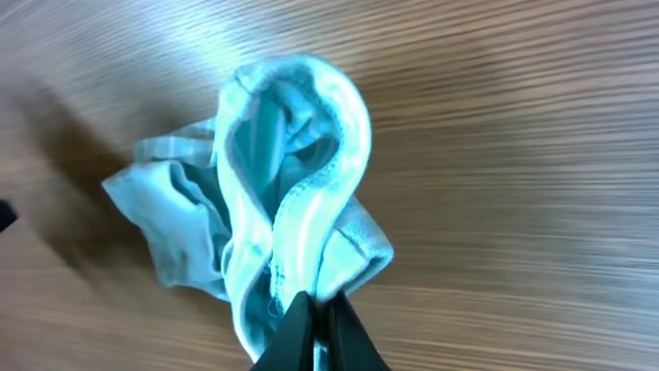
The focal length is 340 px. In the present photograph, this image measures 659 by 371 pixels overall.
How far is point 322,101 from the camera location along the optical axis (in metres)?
0.098

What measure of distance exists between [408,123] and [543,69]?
53mm

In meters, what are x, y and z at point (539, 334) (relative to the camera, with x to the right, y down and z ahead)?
(0.103, 0.073, 0.160)

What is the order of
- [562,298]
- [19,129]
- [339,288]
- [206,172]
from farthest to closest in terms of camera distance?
[19,129]
[206,172]
[562,298]
[339,288]

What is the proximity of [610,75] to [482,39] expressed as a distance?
0.150 ft

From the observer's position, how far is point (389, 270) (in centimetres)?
17.7

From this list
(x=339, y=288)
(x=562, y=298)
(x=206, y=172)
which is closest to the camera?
(x=339, y=288)

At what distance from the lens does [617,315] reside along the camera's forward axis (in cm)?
14.5

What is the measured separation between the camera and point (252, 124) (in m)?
0.112

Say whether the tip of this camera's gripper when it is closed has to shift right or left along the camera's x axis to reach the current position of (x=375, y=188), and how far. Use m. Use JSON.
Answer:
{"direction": "right", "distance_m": 0.024}

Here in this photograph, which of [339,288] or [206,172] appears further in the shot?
[206,172]

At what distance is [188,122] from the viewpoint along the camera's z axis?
189 mm

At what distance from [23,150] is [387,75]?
282 mm

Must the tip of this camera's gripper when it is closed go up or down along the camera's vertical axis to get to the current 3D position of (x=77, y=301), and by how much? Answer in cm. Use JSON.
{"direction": "down", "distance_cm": 7.2}

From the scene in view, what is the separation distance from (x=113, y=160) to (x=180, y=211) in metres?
0.072

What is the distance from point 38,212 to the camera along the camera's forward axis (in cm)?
27.4

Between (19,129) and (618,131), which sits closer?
(618,131)

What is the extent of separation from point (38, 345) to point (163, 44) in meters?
0.386

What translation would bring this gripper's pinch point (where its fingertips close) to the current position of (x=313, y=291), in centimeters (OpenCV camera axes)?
(-0.3, -0.6, -0.5)

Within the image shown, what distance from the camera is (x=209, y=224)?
191 mm

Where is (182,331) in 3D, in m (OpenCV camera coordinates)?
(-0.113, 0.115, 0.260)

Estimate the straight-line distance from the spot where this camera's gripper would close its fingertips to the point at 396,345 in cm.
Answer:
12.1

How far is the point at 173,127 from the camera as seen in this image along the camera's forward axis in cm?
19.4

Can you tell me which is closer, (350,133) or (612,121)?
(350,133)

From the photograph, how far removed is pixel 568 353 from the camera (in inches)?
6.24

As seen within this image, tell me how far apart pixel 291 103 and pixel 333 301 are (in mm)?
61

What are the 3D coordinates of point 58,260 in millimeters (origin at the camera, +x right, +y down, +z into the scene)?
(-235, 66, 289)
